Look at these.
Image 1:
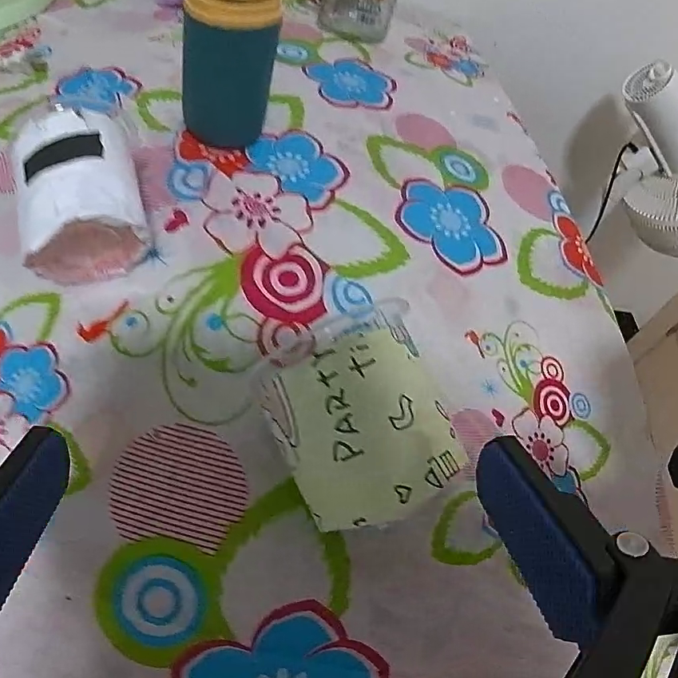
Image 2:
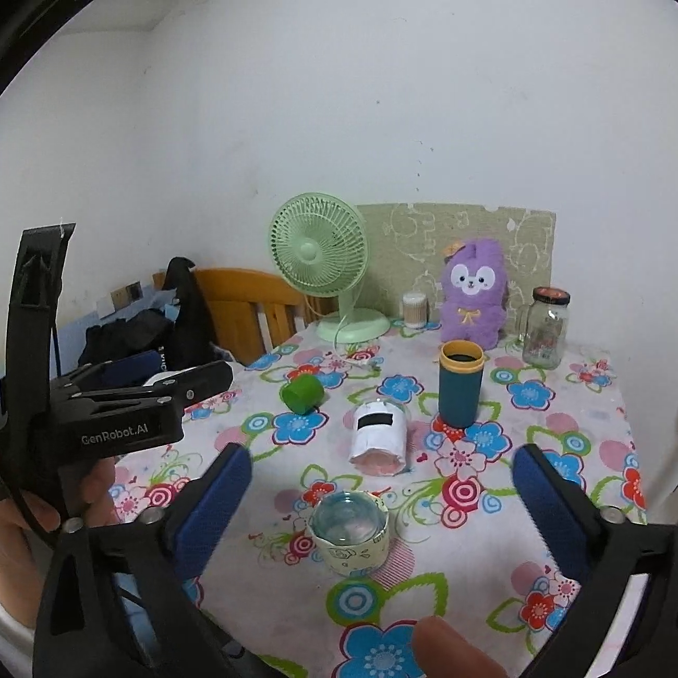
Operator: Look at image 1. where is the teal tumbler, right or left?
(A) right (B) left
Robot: B
